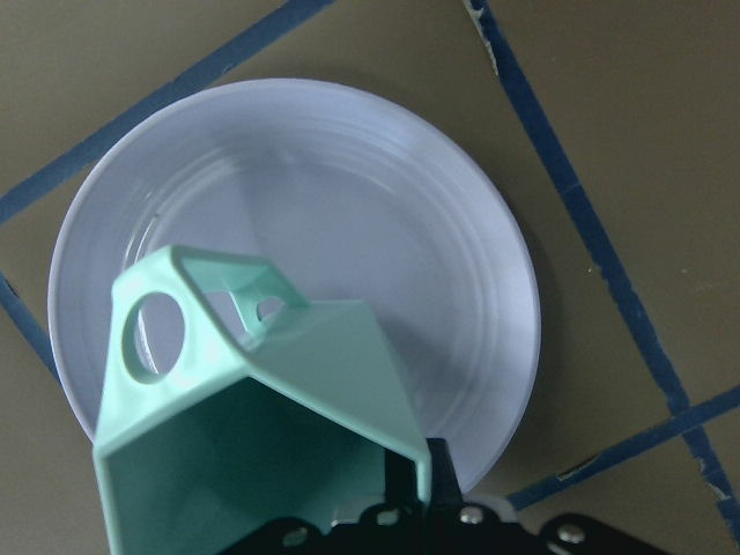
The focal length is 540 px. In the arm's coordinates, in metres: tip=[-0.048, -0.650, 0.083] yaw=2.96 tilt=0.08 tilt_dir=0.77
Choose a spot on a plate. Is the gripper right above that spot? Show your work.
Plate: pixel (315, 176)
Spot straight below the gripper: (410, 374)
Gap right in the picture ≈ -0.040 m
Gap up in the picture ≈ 0.088 m
Picture right, in the arm's axes = (cos(yaw), sin(yaw)) = (cos(2.96), sin(2.96)) = (-0.984, 0.181)
Picture up, in the arm's axes = (-sin(yaw), cos(yaw)) = (-0.181, -0.984)
Move = gap right × picture right + gap up × picture up = -0.040 × (-0.984, 0.181) + 0.088 × (-0.181, -0.984) = (0.023, -0.094) m
New position = tip + move = (-0.048, -0.650) + (0.023, -0.094) = (-0.025, -0.744) m
Distance to move = √(0.023² + (-0.094)²) = 0.097 m
Lined up (within 0.02 m)? 0.097 ≥ 0.02, so no
